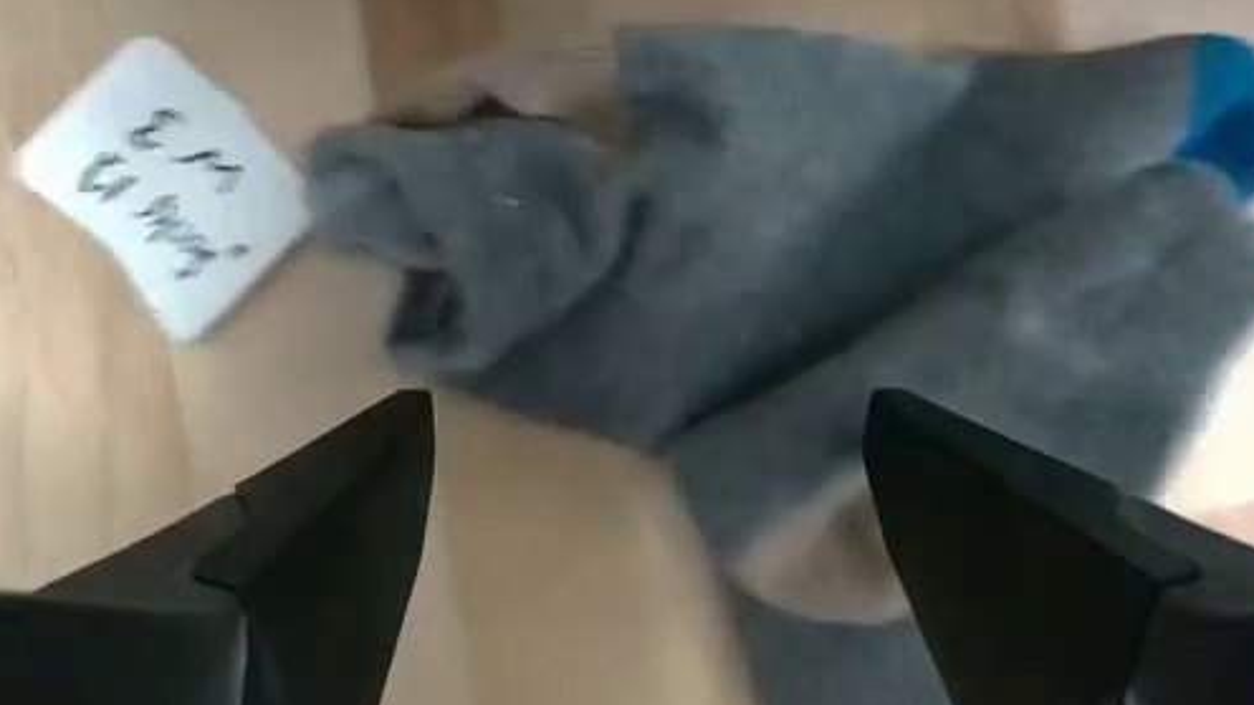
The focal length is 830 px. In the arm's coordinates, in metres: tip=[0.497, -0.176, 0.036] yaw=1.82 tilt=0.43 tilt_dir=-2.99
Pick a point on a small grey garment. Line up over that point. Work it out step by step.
Small grey garment: at (838, 334)
Where the gripper would land: (624, 411)
Error right in the image ≈ 0.035 m
Error up in the image ≈ 0.013 m
Image right, in the arm's axes = (cos(yaw), sin(yaw)) = (cos(1.82), sin(1.82)) = (-0.247, 0.969)
Image up, in the arm's axes = (-sin(yaw), cos(yaw)) = (-0.969, -0.247)
Move = error right × image right + error up × image up = 0.035 × (-0.247, 0.969) + 0.013 × (-0.969, -0.247) = (-0.021, 0.031) m
New position = tip + move = (0.497, -0.176) + (-0.021, 0.031) = (0.476, -0.145) m
Distance to move = √((-0.021)² + 0.031²) = 0.037 m
Lined up to begin with (within 0.02 m)? 0.037 ≥ 0.02, so no
